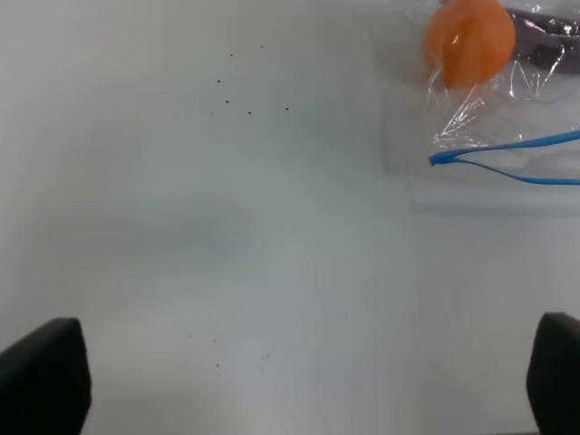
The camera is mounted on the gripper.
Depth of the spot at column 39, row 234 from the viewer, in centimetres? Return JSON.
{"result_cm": 37.4}
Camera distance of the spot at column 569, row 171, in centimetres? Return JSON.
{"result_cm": 40.2}
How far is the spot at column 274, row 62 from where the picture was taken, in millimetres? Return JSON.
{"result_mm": 409}
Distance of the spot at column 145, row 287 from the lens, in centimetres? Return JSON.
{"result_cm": 36.9}
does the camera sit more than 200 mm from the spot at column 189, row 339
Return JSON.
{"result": true}
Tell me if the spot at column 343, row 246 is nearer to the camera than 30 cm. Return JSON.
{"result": false}
